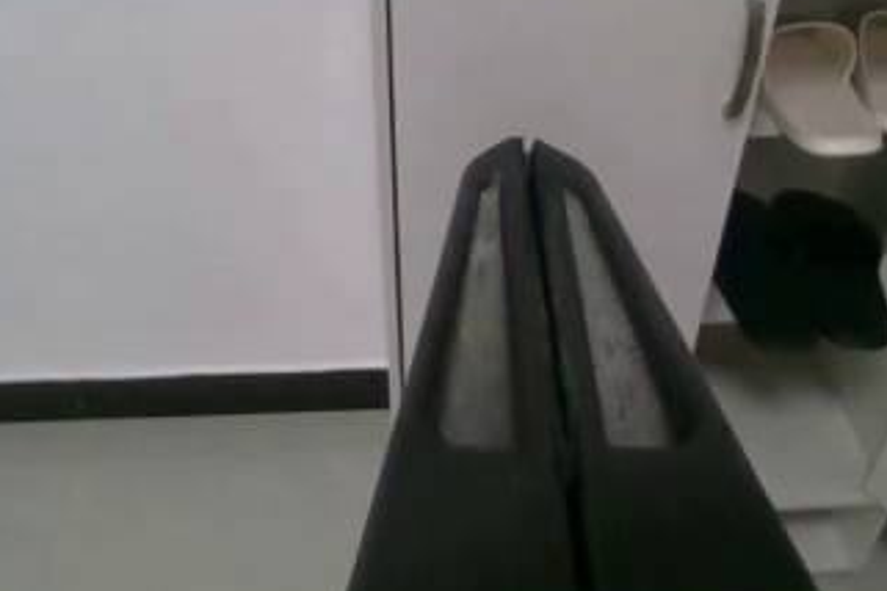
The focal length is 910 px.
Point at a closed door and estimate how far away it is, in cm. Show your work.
Position in the image: (581, 117)
Edge pixels: (392, 141), (746, 137)
Span in pixels = √((746 - 392)² + (141 - 137)²) = 354 px
Real span ≈ 22.9 cm
Distance = focal length · real span / span in pixels = 910 · 22.9 / 354 = 58.9 cm
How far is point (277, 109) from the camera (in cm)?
86.2
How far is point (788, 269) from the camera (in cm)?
83.1
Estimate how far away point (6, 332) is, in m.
1.01
